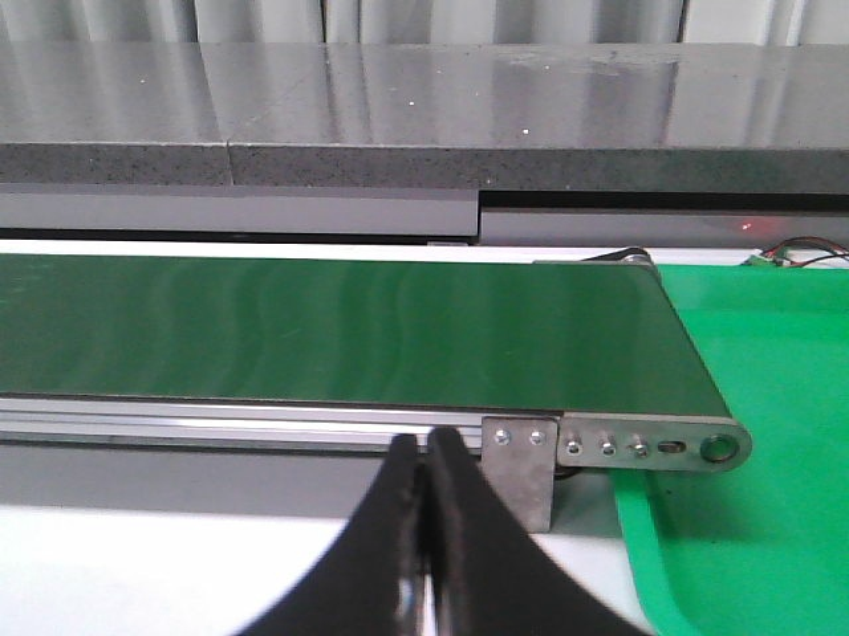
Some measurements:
For alignment with the green tray seen at (738, 550), how should the TCP move across and up or down in its own frame?
Answer:
Right by 144 mm; down by 145 mm.
Along the tool's pointing axis, how far past the tip is the metal bracket seen at (518, 444)?
Answer:
158 mm.
How far is the green tray seen at (738, 550) beyond where the jaws currently end, along the gripper axis?
Answer:
150 mm.
Sideways distance, fingertips to the metal bracket seen at (518, 444)?
Answer:
Right by 40 mm.
